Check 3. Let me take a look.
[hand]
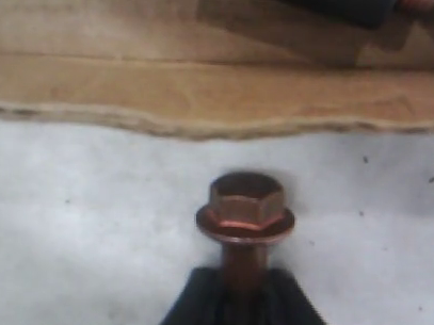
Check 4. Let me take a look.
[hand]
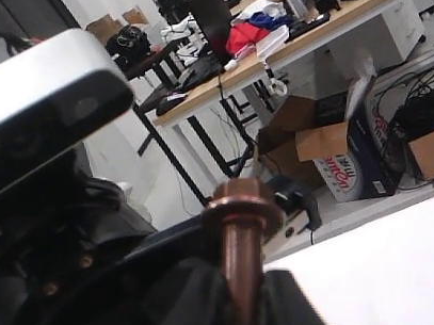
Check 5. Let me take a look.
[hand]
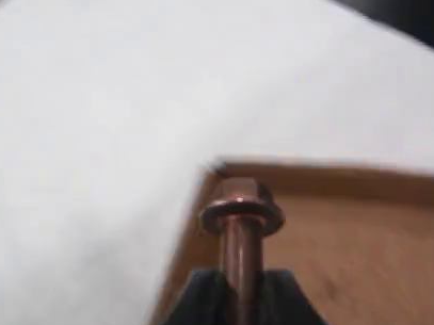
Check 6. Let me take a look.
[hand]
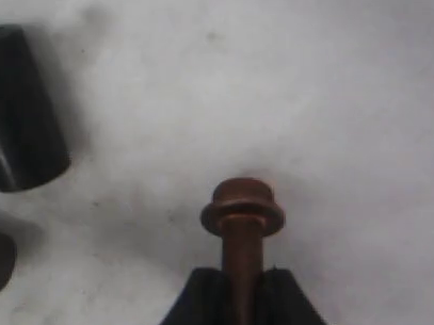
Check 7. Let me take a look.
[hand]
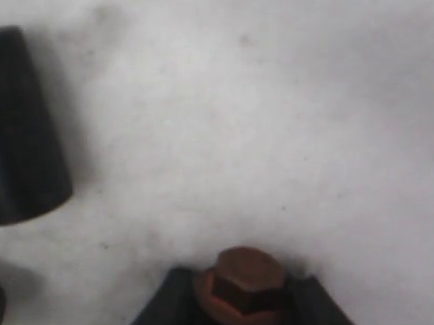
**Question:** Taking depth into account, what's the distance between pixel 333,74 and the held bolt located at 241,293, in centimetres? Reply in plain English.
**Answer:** 4.6 cm or so.

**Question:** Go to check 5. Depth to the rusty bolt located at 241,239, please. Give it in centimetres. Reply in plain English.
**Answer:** Approximately 10.5 cm.

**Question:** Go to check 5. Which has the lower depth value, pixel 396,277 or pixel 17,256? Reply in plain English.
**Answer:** Pixel 396,277, I think.

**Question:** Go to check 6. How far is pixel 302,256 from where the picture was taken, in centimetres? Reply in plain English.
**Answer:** Depth: 15.7 cm.

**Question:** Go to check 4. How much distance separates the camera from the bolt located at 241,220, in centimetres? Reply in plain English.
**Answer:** I'd say 11.1 cm.

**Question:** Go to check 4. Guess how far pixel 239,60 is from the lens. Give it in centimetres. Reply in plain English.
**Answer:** Its depth is about 182.2 cm.

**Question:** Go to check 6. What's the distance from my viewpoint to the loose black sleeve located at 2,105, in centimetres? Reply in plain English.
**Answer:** It's 12.6 cm away.

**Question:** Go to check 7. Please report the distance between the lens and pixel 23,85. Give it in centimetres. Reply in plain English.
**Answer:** Somewhere near 9.9 cm.

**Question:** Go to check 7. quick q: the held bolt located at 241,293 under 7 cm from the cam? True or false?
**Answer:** False

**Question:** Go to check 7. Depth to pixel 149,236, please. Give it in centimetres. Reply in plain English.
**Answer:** Estimated at 11.6 cm.

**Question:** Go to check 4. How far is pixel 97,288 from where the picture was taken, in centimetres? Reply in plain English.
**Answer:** It's 16.3 cm away.

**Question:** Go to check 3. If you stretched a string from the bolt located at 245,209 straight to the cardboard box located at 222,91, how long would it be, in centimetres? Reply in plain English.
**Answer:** My estimate is 2.6 cm.

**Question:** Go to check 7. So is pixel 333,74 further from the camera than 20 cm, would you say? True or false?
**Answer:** False

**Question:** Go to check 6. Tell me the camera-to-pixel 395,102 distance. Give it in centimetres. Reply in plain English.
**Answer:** Close to 13.7 cm.

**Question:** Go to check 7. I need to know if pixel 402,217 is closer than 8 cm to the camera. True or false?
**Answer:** False

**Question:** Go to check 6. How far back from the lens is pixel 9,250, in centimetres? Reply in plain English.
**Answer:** It's roughly 15.2 cm from the lens.

